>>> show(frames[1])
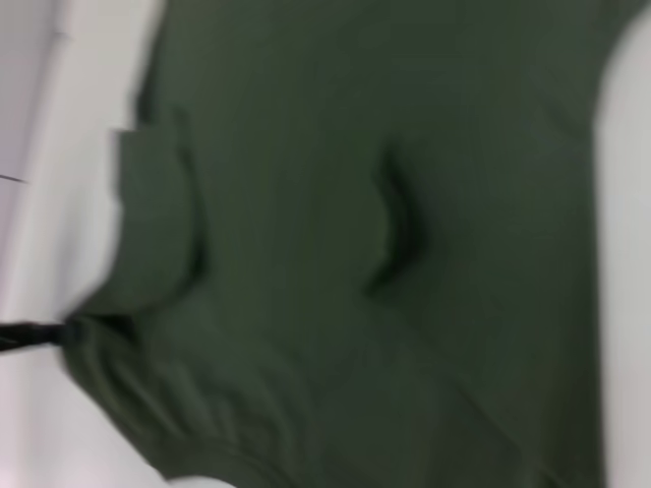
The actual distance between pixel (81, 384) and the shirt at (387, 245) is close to 40.8 cm.
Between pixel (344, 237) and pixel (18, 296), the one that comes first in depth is pixel (344, 237).
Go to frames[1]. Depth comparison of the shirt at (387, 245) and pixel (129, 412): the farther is pixel (129, 412).
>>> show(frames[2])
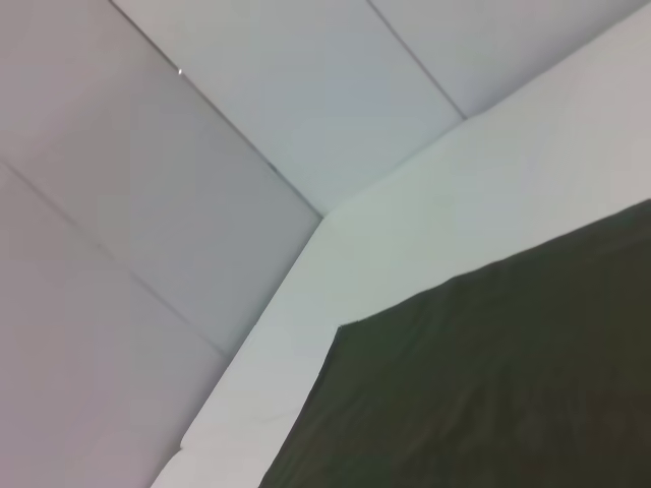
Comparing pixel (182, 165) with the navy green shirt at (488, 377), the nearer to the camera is the navy green shirt at (488, 377).
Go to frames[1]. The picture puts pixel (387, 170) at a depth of 37.6 cm.
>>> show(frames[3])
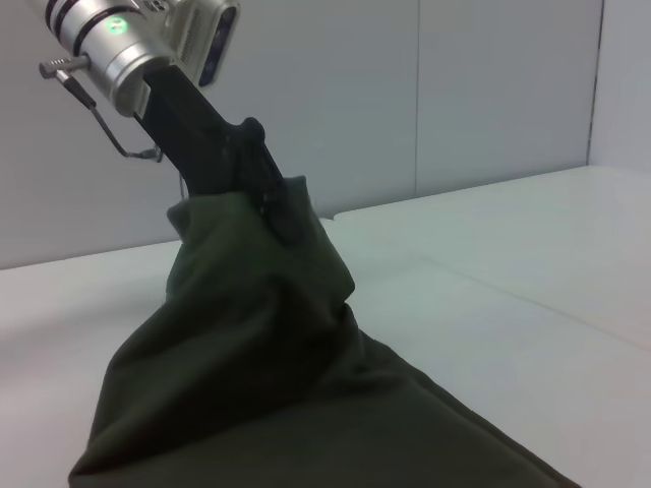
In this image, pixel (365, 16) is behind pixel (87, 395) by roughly 43.3 cm.
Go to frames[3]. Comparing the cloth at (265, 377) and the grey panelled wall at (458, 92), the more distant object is the grey panelled wall.
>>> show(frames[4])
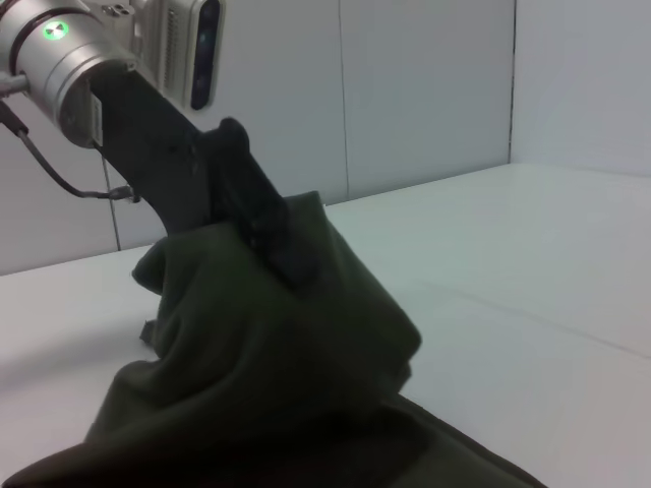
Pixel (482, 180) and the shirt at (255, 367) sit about 88.0 cm from each other.
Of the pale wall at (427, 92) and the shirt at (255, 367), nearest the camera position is the shirt.
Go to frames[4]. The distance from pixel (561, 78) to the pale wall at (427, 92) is 24.3 cm.
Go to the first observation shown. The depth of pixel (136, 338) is 57.0 cm.
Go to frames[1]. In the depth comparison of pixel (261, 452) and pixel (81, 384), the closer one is pixel (261, 452).
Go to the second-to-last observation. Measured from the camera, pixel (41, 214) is 74.5 cm away.
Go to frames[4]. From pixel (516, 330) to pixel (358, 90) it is 59.1 cm.
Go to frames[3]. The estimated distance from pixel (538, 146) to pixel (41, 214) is 82.9 cm.
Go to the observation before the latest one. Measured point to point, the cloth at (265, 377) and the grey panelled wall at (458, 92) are 71.9 cm apart.
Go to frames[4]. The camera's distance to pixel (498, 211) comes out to 89.8 cm.
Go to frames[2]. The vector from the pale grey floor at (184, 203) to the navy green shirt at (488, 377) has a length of 76.6 cm.
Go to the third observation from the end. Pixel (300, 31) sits 104.0 cm from the camera.
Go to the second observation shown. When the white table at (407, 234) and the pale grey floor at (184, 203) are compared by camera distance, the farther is the pale grey floor.
